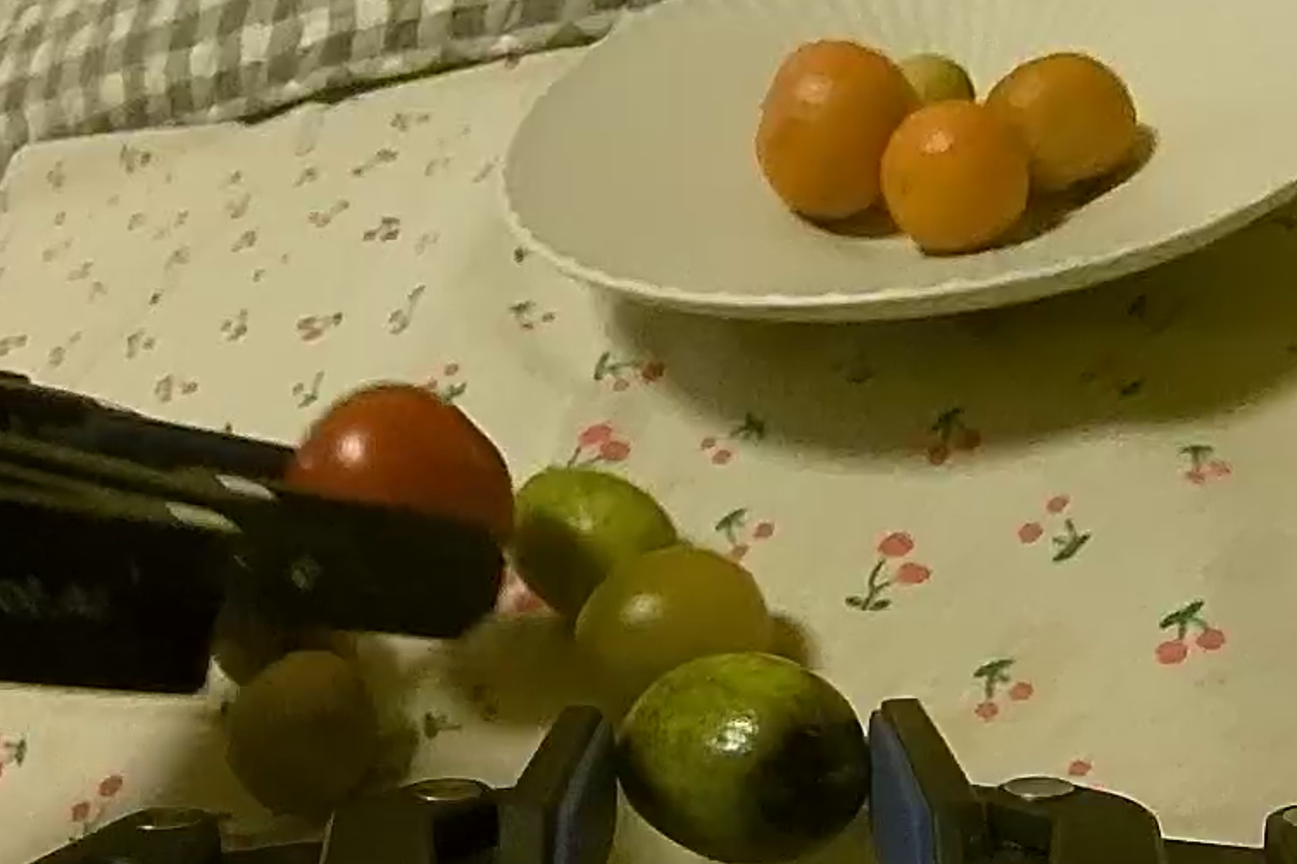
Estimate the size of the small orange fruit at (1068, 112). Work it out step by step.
Physical size ≈ 3.1 cm
Edges: (1037, 57), (1103, 175)
Size in the image = sqrt((1103 - 1037)^2 + (175 - 57)^2) = 135 px
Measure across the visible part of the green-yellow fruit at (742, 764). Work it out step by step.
Physical size ≈ 2.3 cm
Edges: (742, 656), (742, 863)
Size in the image = 863 - 656 = 207 px
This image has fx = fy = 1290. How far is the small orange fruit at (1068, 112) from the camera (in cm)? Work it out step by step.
Distance from the camera = focal length * physical size / size in the image = 1290 * 3.1 / 135 = 29.6 cm
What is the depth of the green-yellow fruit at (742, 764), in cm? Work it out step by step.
Distance from the camera = focal length * physical size / size in the image = 1290 * 2.3 / 207 = 14.3 cm
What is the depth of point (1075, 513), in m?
0.219
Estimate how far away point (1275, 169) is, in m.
0.234
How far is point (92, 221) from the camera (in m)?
0.484
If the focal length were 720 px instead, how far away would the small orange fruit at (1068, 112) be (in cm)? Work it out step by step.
Distance from the camera = focal length * physical size / size in the image = 720 * 3.1 / 135 = 16.5 cm
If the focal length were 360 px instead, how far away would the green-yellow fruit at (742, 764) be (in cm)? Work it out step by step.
Distance from the camera = focal length * physical size / size in the image = 360 * 2.3 / 207 = 4.0 cm
